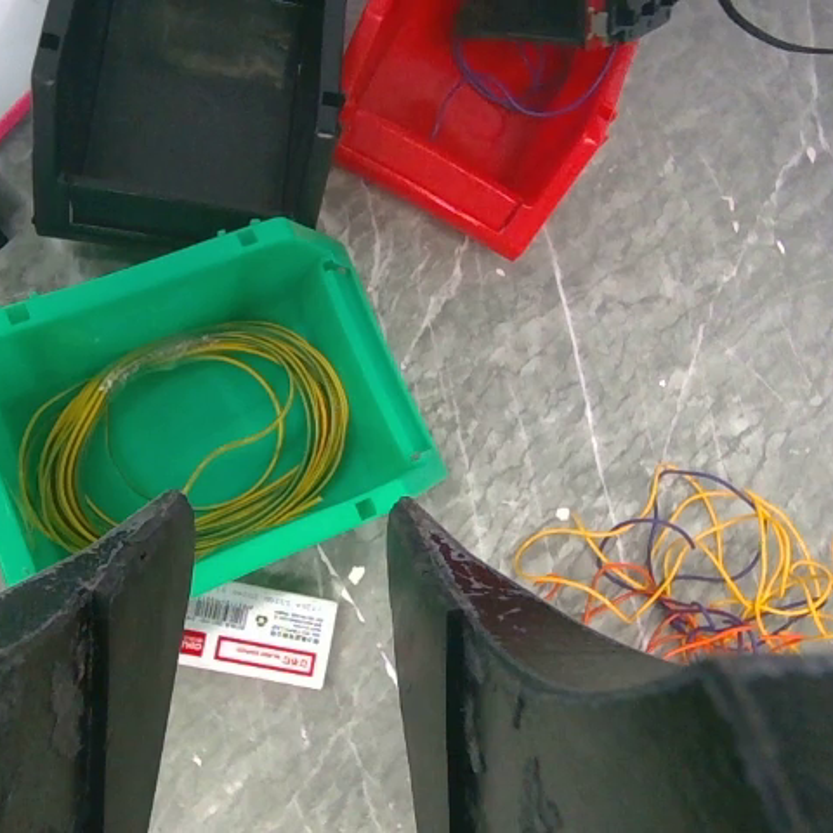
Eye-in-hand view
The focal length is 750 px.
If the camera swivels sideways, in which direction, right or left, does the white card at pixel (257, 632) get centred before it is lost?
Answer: left
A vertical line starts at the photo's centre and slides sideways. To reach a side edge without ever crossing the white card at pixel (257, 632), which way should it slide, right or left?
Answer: right
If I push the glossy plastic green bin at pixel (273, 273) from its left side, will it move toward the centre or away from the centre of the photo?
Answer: toward the centre
